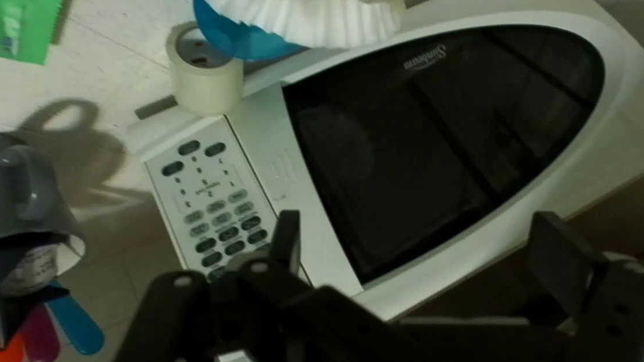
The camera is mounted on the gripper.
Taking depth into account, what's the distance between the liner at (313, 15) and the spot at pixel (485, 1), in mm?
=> approximately 225mm
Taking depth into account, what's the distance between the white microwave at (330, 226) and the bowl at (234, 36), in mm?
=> approximately 156mm
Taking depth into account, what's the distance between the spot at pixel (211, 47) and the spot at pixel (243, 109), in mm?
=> approximately 57mm
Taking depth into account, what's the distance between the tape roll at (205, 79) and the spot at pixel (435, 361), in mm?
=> approximately 290mm
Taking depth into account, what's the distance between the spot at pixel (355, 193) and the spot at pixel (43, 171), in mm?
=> approximately 226mm
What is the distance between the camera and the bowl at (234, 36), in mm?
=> approximately 312mm
